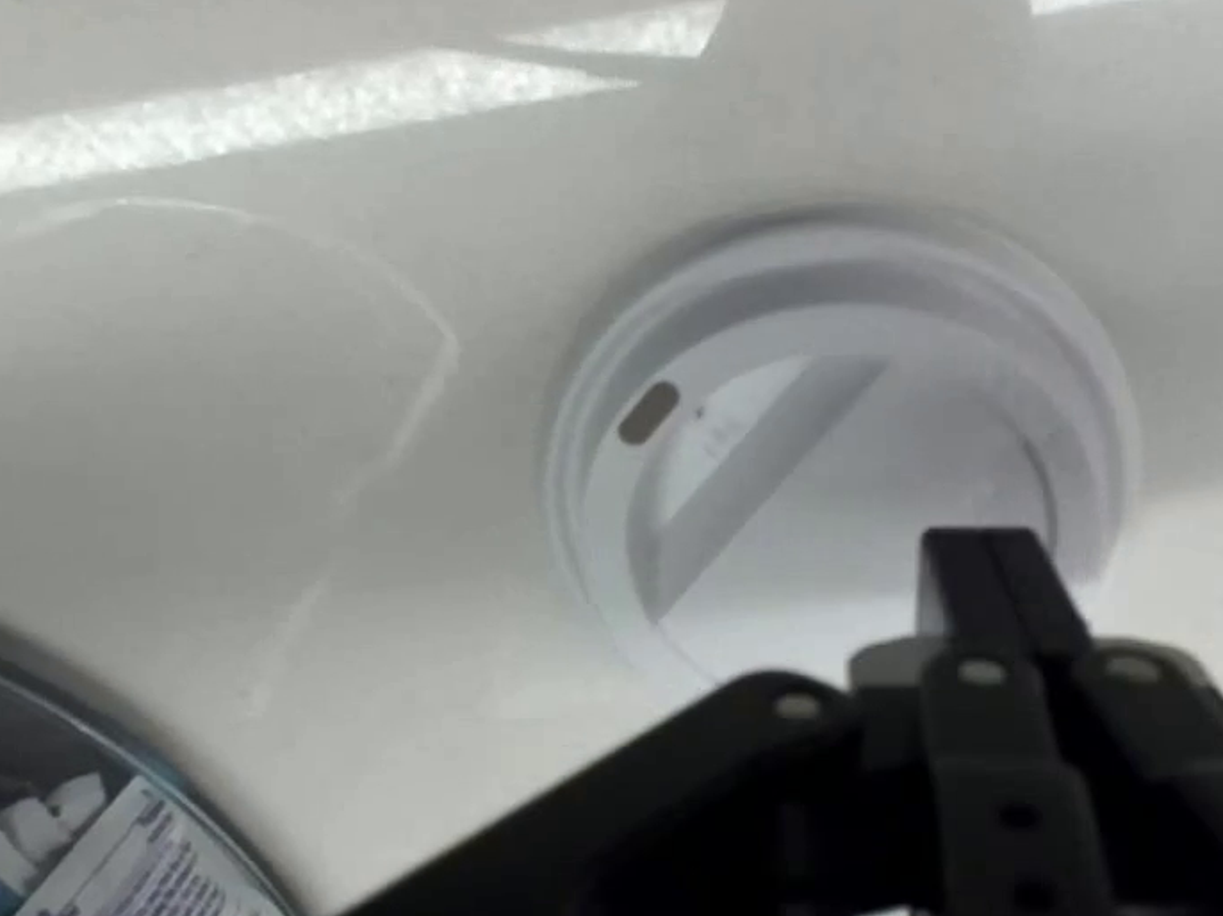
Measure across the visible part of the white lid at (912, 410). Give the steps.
Real span ≈ 9.0 cm
Endpoints: (554, 537), (1108, 342)
Apparent span = √((1108 − 554)² + (537 − 342)²) = 587 px
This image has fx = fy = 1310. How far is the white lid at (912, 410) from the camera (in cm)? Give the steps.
Distance from the camera = focal length × real span ÷ apparent span = 1310 × 9.0 ÷ 587 = 20.1 cm
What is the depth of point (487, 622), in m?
0.22
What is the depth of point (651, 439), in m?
0.19
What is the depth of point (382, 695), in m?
0.22
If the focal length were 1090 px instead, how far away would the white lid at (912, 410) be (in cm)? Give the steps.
Distance from the camera = focal length × real span ÷ apparent span = 1090 × 9.0 ÷ 587 = 16.7 cm
